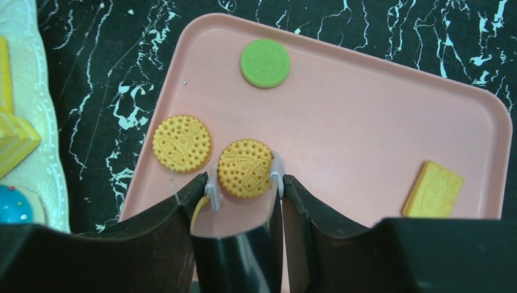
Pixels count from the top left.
Operator: To set a cup at the far left of the pair in the image, next to which object should it go, the round yellow biscuit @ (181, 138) or the green toy cookie?
Robot: The round yellow biscuit
Operator: Turning the picture a quarter turn counterclockwise, is the blue doughnut then above or below the round yellow biscuit?
Robot: Below
Operator: Where should a robot be, right or left of the pink tray @ (361, 117), to pull it away from the side edge of the picture it's nearest?
Robot: Left
Operator: If this picture were rotated 90 degrees counterclockwise, which of the green toy cookie or the round yellow biscuit would be further left?
Robot: The green toy cookie
Operator: A person stands across from the camera looking straight at it. To that person, is the green toy cookie on the left or right side of the blue doughnut?
Robot: Left
Operator: Rotating the image by a half turn, which half holds the pink tray @ (361, 117), left or right?
Robot: Left
